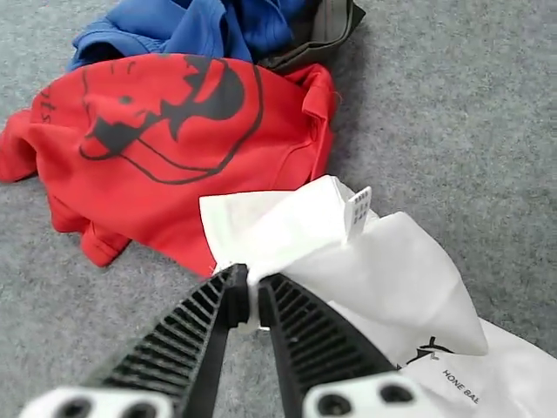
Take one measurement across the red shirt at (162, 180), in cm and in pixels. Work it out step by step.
True span ~ 13.7 cm
Endpoints: (157, 250), (172, 55)
Apparent span = sqrt((172 - 157)**2 + (250 - 55)**2) = 196 px
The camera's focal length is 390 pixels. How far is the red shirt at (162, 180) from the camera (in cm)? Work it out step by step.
Distance = focal length * true span / apparent span = 390 * 13.7 / 196 = 27.3 cm
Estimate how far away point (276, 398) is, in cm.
27.0
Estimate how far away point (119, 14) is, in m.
0.280
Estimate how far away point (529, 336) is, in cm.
25.5
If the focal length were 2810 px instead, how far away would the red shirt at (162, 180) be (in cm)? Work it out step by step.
Distance = focal length * true span / apparent span = 2810 * 13.7 / 196 = 196.4 cm
